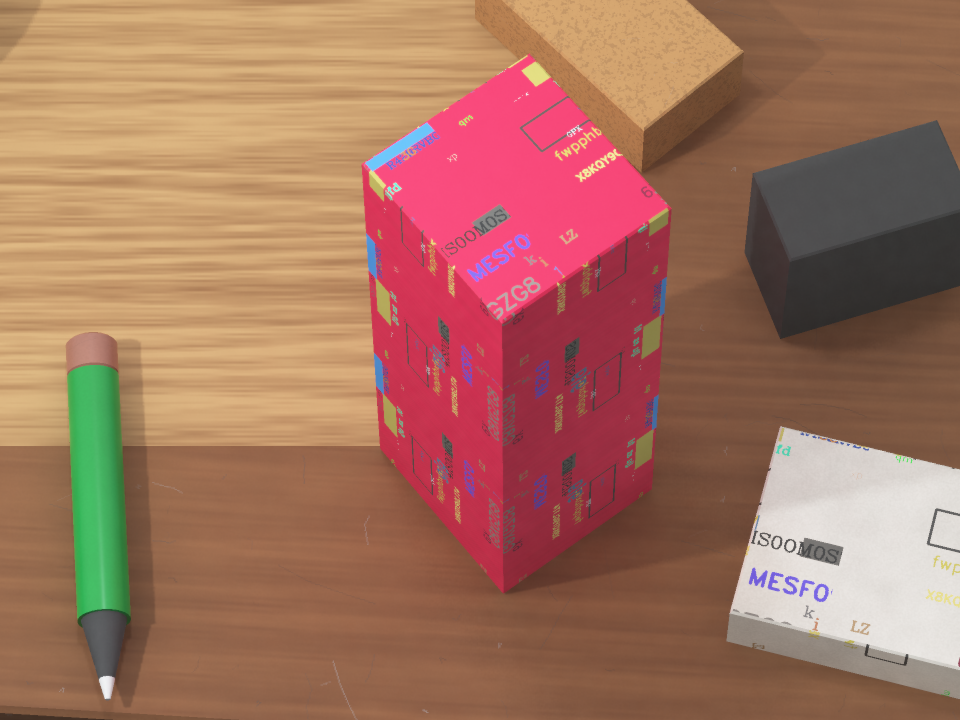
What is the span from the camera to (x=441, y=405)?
51.99 inches

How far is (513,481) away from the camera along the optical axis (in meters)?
1.317

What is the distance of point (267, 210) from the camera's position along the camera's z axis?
1.464 meters

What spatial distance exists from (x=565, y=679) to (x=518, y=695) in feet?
0.057

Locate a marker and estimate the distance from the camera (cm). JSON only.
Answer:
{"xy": [98, 499], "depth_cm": 138.8}

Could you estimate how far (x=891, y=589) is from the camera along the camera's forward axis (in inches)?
53.65

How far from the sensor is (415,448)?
137.7 centimetres

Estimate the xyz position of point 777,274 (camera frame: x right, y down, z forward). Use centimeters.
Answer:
(10.5, -3.0, 141.1)

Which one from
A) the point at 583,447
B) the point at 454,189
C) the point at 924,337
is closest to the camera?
the point at 454,189

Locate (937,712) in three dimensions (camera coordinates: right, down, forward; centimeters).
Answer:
(15.7, 12.1, 136.9)

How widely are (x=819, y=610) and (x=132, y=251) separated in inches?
11.40

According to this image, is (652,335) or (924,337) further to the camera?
(924,337)

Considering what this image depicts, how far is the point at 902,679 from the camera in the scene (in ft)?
4.490

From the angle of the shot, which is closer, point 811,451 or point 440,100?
point 811,451

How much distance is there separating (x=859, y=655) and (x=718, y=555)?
0.219 ft

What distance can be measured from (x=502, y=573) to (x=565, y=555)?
0.104 feet

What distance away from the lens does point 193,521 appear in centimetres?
140.5

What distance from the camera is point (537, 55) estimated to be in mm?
1476
